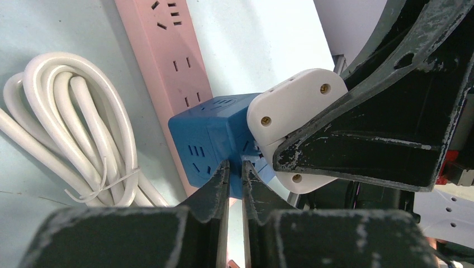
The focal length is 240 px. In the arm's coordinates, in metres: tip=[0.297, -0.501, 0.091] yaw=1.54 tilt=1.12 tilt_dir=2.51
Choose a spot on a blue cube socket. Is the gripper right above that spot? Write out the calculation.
Blue cube socket: at (213, 138)
Going straight down, the gripper lands at: (196, 159)
Offset right in the picture: about -0.008 m (as if seen from straight overhead; perspective puts the point's pixel right of the landing spot)
Offset up in the picture: about 0.017 m
Picture right, in the arm's axes = (cos(yaw), sin(yaw)) = (cos(1.54), sin(1.54)) = (0.031, 1.000)
Picture up, in the arm's axes = (-sin(yaw), cos(yaw)) = (-1.000, 0.031)
Move = offset right * picture right + offset up * picture up = -0.008 * (0.031, 1.000) + 0.017 * (-1.000, 0.031) = (-0.017, -0.007) m
New position = tip + move = (0.297, -0.501) + (-0.017, -0.007) = (0.280, -0.508) m
Distance to move = sqrt((-0.017)^2 + (-0.007)^2) = 0.018 m
Lined up (within 0.02 m)? 0.018 < 0.02, so yes
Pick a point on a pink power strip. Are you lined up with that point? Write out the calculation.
Pink power strip: at (157, 19)
Going straight down, the gripper lands at: (196, 159)
Offset right in the picture: about -0.021 m
Offset up in the picture: about 0.097 m
Picture right, in the arm's axes = (cos(yaw), sin(yaw)) = (cos(1.54), sin(1.54)) = (0.031, 1.000)
Picture up, in the arm's axes = (-sin(yaw), cos(yaw)) = (-1.000, 0.031)
Move = offset right * picture right + offset up * picture up = -0.021 * (0.031, 1.000) + 0.097 * (-1.000, 0.031) = (-0.098, -0.018) m
New position = tip + move = (0.297, -0.501) + (-0.098, -0.018) = (0.199, -0.519) m
Distance to move = sqrt((-0.098)^2 + (-0.018)^2) = 0.100 m
Lined up (within 0.02 m)? 0.100 >= 0.02, so no
